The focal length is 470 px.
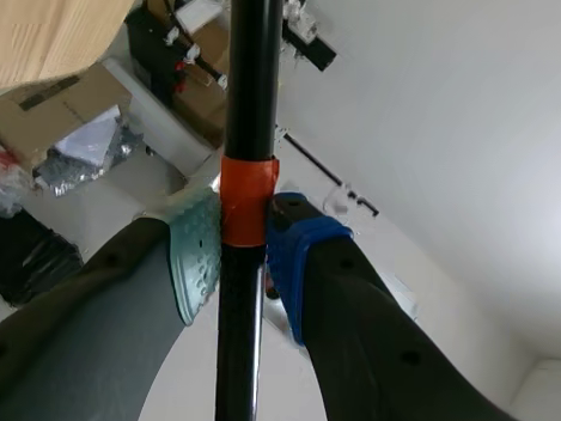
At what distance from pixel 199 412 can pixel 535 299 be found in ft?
5.171

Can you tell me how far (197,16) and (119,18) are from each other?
1516mm

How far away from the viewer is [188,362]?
2.104 meters

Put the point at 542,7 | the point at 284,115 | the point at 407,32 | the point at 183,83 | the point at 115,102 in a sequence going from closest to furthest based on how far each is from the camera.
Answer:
the point at 542,7 → the point at 407,32 → the point at 115,102 → the point at 183,83 → the point at 284,115

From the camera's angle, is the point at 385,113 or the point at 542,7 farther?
the point at 385,113

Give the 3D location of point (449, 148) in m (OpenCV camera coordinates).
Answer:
(0.630, -0.231, 1.732)

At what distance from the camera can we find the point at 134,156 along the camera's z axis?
88.75 inches

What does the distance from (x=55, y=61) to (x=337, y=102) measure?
1693 millimetres

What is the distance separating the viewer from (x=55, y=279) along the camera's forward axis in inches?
72.19

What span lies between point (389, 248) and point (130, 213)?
1.299 meters

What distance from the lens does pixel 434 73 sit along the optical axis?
1506mm

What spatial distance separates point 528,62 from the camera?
4.112 feet

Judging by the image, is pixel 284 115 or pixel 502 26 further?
pixel 284 115

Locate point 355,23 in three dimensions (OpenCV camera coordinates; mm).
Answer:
(259, -644, 1581)

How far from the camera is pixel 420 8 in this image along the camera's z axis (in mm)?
1364

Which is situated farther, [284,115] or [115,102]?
[284,115]

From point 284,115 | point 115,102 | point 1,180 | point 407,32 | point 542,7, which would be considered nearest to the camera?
point 542,7

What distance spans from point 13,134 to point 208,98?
2.882ft

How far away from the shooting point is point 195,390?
209.5 cm

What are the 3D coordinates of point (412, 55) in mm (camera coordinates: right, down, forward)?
(434, -511, 1517)

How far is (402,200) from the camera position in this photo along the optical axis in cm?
222.8

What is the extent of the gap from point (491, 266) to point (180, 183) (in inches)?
59.01

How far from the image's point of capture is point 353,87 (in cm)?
184.8
